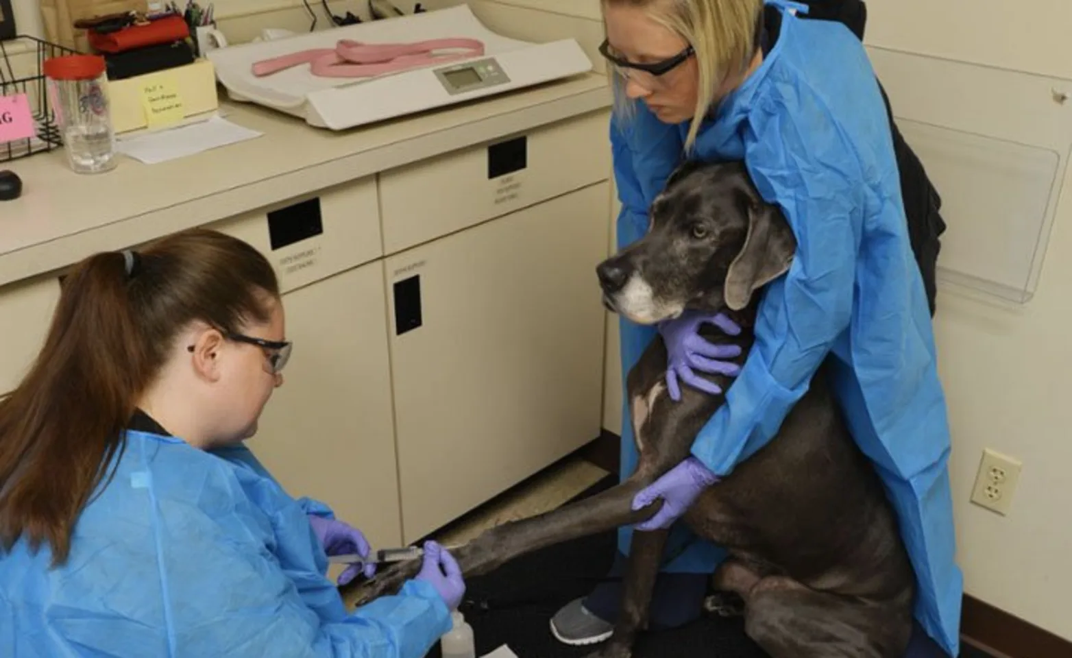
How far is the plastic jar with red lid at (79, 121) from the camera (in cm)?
171.4
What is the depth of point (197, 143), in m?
1.822
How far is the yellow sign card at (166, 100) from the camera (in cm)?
189.6
